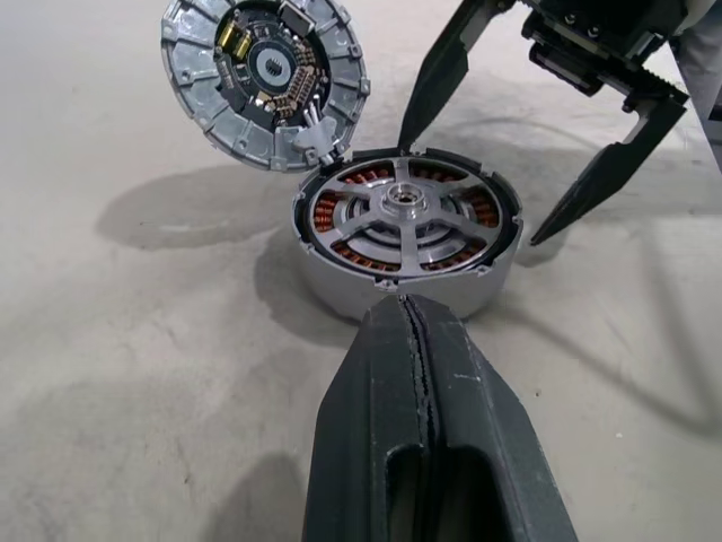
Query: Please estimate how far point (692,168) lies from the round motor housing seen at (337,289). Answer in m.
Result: 0.229
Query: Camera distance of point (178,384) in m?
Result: 0.157
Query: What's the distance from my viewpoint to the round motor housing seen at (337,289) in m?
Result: 0.165
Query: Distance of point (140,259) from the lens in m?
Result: 0.204
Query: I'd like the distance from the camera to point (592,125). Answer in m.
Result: 0.289
